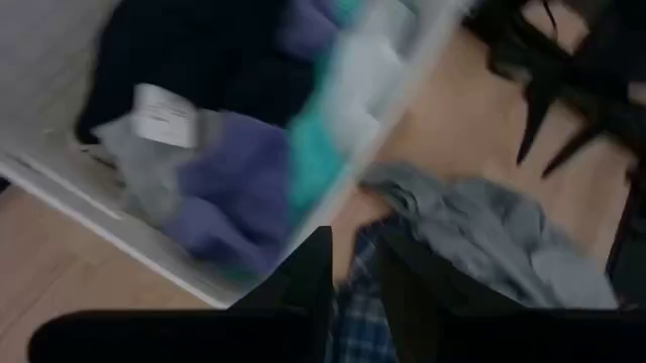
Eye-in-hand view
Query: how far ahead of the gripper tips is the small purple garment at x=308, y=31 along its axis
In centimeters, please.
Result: 16.3 cm in the pointing direction.
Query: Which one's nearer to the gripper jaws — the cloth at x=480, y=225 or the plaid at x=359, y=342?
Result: The plaid is nearest.
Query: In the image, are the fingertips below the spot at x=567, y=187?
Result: Yes.
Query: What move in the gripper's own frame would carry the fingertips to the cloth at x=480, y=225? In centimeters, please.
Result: It's 17.6 cm right, 12.4 cm down and 25.6 cm forward.
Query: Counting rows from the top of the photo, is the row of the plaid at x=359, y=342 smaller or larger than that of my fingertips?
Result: The row number is larger for the plaid at x=359, y=342.
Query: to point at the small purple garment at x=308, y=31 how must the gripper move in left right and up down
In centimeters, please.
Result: I'd say 2.3 cm left and 7.9 cm up.
